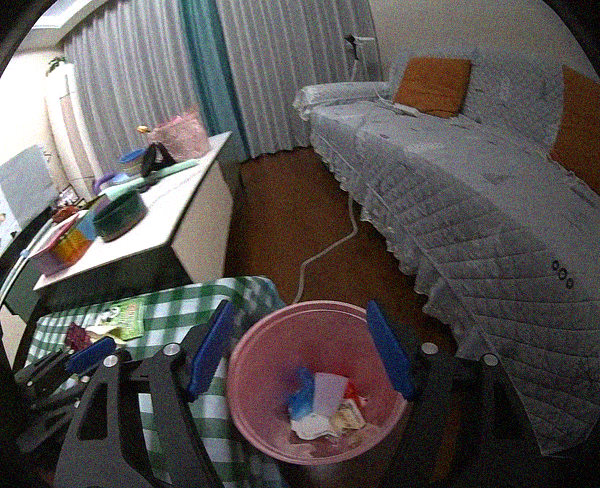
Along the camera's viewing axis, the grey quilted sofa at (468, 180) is thirty-two centimetres out.
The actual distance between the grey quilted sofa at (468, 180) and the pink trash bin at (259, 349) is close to forty-seven centimetres.
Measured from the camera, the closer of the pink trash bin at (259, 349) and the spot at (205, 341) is the spot at (205, 341).
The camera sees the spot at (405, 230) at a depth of fifty-eight centimetres.
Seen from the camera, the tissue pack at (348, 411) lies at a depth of thirty-six centimetres.
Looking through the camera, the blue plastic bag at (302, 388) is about forty-one centimetres away.
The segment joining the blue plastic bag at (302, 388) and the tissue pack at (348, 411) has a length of eleven centimetres.
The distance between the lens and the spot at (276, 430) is thirty-three centimetres.
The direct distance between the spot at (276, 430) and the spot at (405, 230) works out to fifty-seven centimetres.
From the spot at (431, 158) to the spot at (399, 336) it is forty-seven centimetres.
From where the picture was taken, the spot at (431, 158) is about forty-two centimetres away.
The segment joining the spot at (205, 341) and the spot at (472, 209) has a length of forty-three centimetres.
